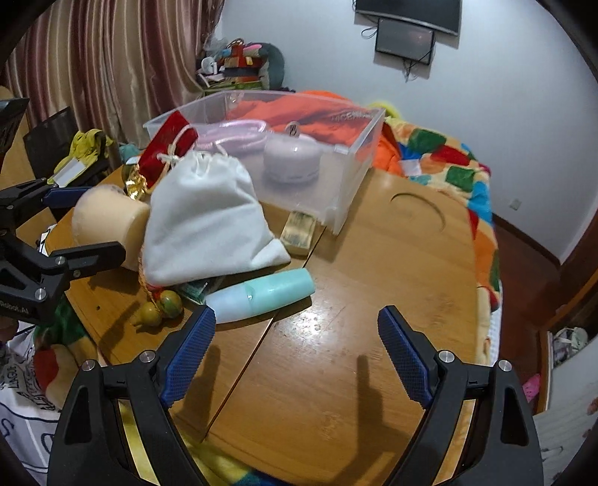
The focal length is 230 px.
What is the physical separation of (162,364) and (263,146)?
160 millimetres

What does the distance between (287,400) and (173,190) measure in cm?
14.8

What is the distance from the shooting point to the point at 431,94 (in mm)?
1139

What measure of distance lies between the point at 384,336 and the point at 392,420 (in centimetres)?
6.4

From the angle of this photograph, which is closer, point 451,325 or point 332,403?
point 332,403

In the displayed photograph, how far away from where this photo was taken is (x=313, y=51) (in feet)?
4.32

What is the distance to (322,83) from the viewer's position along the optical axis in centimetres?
148.9

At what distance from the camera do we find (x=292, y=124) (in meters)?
0.21

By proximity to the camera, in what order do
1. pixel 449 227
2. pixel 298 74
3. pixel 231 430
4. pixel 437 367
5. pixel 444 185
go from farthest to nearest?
pixel 298 74, pixel 444 185, pixel 449 227, pixel 231 430, pixel 437 367

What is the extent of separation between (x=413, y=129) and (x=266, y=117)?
0.80m

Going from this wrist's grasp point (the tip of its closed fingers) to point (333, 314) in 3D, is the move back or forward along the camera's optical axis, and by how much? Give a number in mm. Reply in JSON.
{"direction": "forward", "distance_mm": 22}

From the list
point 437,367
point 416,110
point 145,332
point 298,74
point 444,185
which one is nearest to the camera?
point 437,367

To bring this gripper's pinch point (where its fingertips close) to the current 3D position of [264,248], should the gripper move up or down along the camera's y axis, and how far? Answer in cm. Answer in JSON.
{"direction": "up", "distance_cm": 3.7}

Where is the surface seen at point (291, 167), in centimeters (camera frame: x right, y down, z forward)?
(-0.3, -6.2, 17.2)

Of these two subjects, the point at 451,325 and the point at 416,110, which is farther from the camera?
the point at 416,110

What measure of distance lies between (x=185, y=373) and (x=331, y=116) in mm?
304

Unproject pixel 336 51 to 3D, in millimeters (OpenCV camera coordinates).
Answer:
(316, -1483, 1246)

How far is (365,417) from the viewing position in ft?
0.35

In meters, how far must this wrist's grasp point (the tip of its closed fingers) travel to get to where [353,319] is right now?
0.04

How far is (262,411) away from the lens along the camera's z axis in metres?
0.11

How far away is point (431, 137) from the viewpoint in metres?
0.73

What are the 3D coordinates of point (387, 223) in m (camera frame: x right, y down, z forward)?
(0.090, -0.024, 0.213)

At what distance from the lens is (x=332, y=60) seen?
4.330ft

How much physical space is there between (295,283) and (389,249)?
0.10 m

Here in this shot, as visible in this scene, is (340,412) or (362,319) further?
(362,319)

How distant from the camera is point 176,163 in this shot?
0.517ft

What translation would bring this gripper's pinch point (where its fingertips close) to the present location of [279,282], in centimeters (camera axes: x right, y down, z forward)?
(-1.1, -1.5, 1.7)
